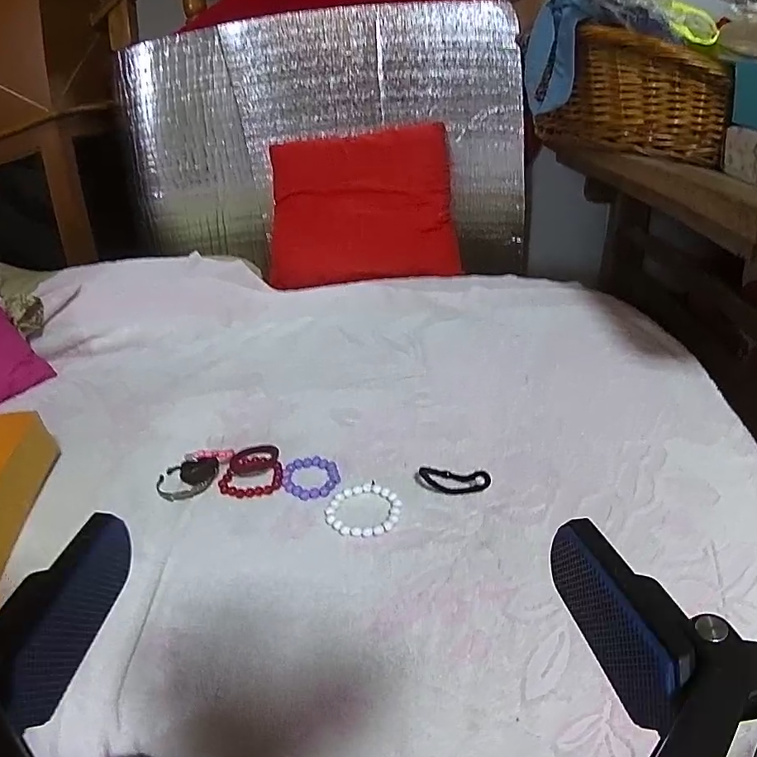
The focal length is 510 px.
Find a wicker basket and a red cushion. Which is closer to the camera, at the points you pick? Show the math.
Wicker basket: pixel (642, 95), depth ≈ 60.9 cm
Red cushion: pixel (362, 207), depth ≈ 103.0 cm
Depths: 60.9 < 103.0
Answer: wicker basket
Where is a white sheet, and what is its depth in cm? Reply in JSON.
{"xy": [321, 673], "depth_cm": 31.0}
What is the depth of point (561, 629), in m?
0.311
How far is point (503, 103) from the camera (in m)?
1.003
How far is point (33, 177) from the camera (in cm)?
101.1
